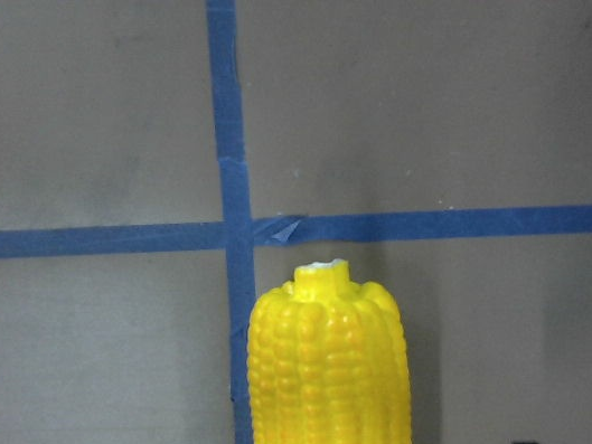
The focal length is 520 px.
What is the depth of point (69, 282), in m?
0.189
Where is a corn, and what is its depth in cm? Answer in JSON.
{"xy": [328, 377], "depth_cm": 14.7}
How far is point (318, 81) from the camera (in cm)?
17.8
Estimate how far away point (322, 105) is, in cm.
17.9
